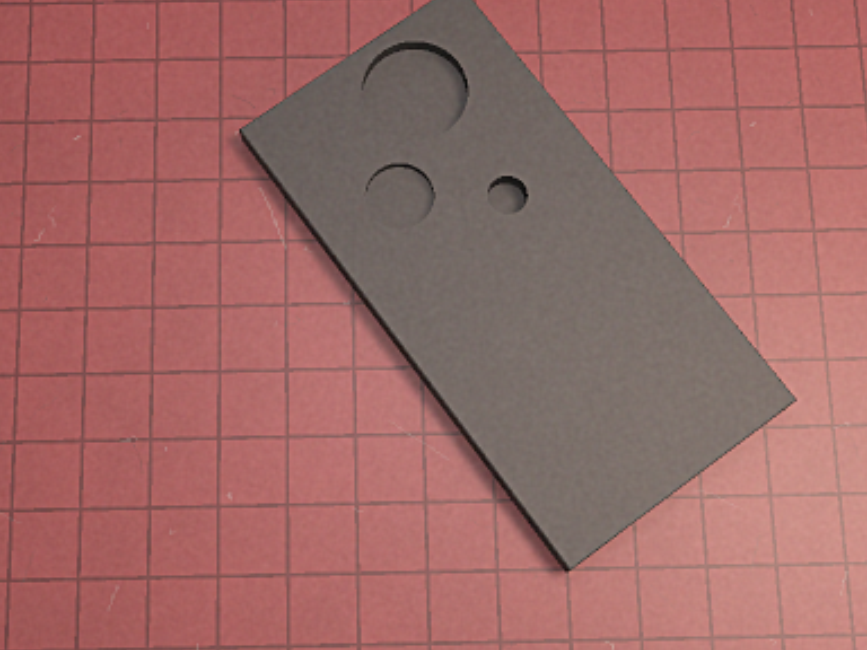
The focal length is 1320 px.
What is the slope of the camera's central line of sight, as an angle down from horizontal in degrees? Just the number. 76
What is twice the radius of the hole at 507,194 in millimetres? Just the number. 13
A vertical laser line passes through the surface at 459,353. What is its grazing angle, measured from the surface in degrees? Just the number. 90
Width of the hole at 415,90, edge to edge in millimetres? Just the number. 35
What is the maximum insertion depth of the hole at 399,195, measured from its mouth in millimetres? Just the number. 4
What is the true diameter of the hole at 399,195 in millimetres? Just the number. 22
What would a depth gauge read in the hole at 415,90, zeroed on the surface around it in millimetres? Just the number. 6
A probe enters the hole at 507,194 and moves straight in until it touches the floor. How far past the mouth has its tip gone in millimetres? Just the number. 7
